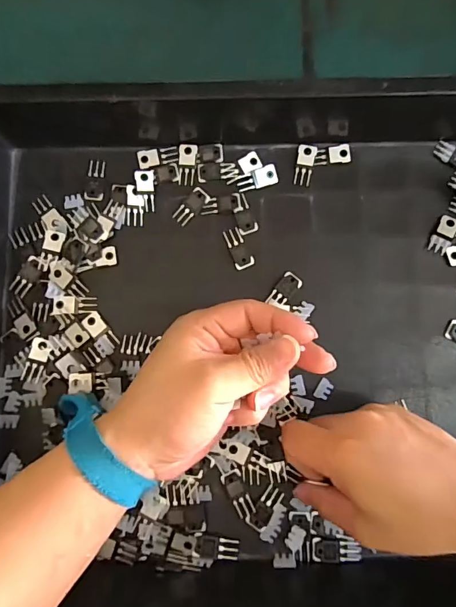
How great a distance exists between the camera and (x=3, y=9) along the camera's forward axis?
0.396m

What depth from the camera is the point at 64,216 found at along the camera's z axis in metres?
0.365

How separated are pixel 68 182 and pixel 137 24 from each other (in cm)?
16.2

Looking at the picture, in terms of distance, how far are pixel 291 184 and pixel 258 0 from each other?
186 millimetres

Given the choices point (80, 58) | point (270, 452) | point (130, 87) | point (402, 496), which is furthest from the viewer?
point (80, 58)

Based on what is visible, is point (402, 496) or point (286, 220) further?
point (286, 220)

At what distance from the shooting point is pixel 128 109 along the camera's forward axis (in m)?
0.367

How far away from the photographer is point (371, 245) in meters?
0.361

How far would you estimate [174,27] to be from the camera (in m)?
0.390

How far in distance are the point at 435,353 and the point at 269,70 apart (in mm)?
285

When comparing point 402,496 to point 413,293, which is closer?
point 402,496

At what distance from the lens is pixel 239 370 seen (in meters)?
0.254

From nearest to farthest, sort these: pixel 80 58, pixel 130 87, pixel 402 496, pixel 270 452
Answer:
1. pixel 402 496
2. pixel 130 87
3. pixel 270 452
4. pixel 80 58

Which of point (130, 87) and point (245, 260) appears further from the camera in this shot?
point (245, 260)

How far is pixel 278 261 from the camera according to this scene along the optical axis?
364 millimetres

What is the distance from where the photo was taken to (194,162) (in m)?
0.368

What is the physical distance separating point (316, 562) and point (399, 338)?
0.179 meters

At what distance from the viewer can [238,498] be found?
344 millimetres

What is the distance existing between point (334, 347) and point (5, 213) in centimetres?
29.4

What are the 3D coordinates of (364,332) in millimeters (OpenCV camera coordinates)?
(110, 23, 355)

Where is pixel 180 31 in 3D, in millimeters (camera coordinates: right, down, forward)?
(-44, -252, 391)

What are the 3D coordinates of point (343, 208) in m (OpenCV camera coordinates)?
(0.098, -0.081, 0.366)

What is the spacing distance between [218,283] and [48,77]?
0.771 feet
